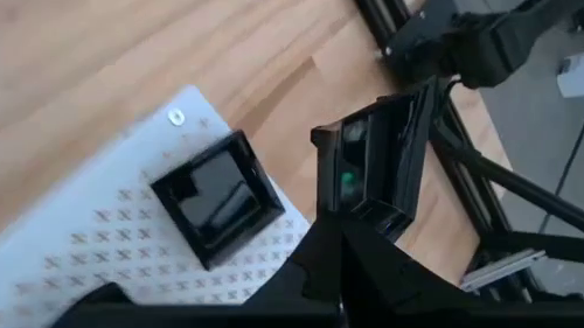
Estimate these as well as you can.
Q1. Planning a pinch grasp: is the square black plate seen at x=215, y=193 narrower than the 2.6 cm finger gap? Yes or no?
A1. no

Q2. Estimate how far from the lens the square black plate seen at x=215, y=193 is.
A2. Its depth is about 22.8 cm.

